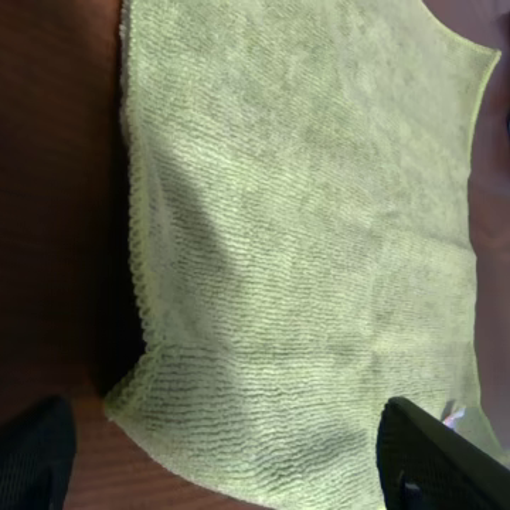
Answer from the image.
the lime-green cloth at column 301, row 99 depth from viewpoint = 0.191 m
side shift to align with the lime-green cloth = right: 0.033 m
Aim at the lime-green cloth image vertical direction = up
